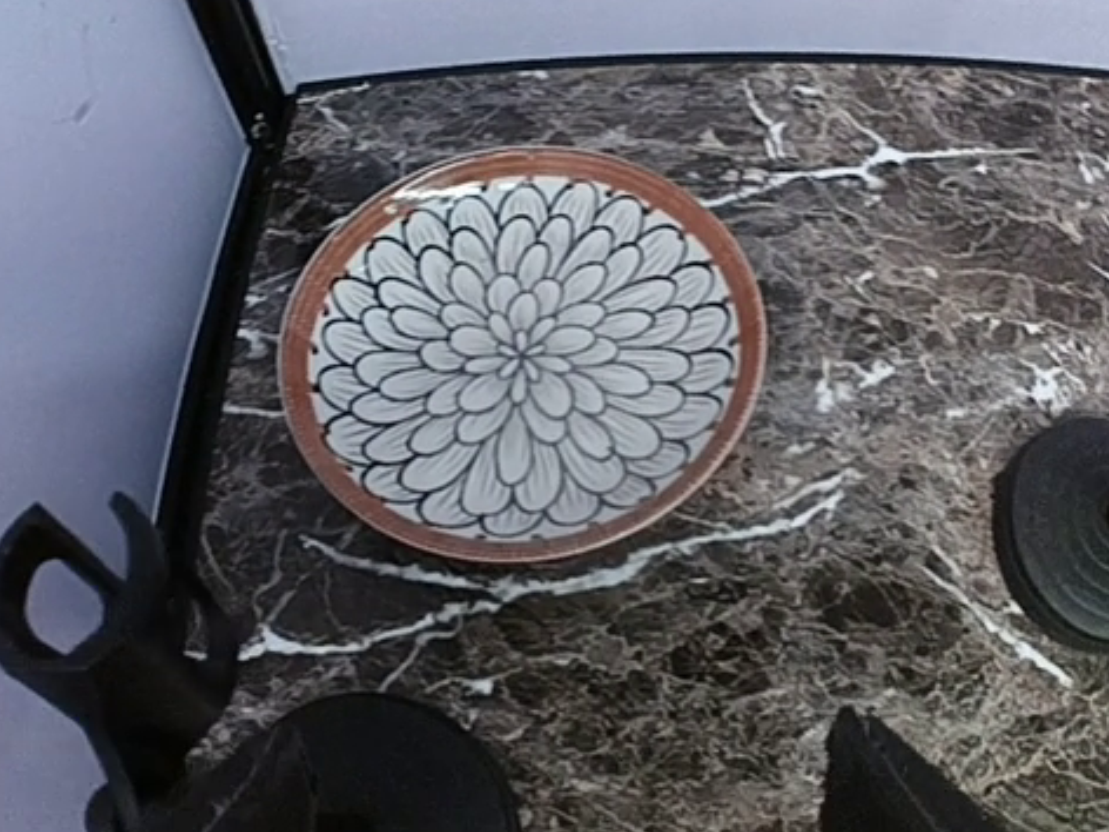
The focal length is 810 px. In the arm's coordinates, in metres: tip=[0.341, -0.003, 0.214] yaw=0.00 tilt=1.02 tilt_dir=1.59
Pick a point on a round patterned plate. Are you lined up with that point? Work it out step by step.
Round patterned plate: pixel (525, 341)
Going straight down, the gripper lands at: (592, 811)
Error right in the image ≈ -0.023 m
Error up in the image ≈ 0.197 m
Image right, in the arm's axes = (cos(yaw), sin(yaw)) = (cos(0.00), sin(0.00)) = (1.000, 0.000)
Image up, in the arm's axes = (-sin(yaw), cos(yaw)) = (0.000, 1.000)
Move = error right × image right + error up × image up = -0.023 × (1.000, 0.000) + 0.197 × (0.000, 1.000) = (-0.023, 0.197) m
Target = tip + move = (0.341, -0.003) + (-0.023, 0.197) = (0.318, 0.194) m
Length of the move = √((-0.023)² + 0.197²) = 0.198 m
Lined up (within 0.02 m)? 0.198 ≥ 0.02, so no
